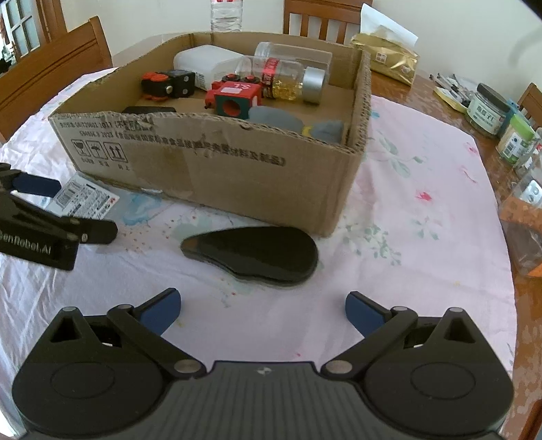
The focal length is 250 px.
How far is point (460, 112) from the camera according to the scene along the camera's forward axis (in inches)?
13.66

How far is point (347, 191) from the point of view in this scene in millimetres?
132

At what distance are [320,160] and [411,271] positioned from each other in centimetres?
11.0

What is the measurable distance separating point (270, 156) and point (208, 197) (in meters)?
0.064

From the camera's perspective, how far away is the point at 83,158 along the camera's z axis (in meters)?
0.178

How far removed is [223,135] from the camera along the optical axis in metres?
0.124

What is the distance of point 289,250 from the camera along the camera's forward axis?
0.158m

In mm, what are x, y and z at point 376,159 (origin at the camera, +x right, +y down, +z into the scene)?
(103, -60, 230)

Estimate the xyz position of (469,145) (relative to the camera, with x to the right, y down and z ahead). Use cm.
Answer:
(28.6, -11.2, 27.5)

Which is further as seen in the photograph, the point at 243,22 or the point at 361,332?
the point at 243,22

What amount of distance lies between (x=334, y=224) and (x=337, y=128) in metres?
0.063

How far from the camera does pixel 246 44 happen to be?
0.287 metres

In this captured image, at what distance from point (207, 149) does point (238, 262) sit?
0.226 ft

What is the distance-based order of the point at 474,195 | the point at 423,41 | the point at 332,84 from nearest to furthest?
the point at 474,195 < the point at 332,84 < the point at 423,41

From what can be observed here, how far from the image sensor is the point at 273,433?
0.034 metres

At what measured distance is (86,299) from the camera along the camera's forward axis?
0.451 ft

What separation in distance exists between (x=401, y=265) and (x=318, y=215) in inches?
2.95

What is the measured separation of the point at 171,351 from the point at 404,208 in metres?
0.201

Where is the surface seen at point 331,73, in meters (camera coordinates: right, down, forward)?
(0.080, -0.194, 0.291)

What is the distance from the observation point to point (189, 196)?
0.577 ft

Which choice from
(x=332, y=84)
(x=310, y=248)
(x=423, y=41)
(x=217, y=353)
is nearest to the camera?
(x=217, y=353)

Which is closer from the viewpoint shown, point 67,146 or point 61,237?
point 61,237
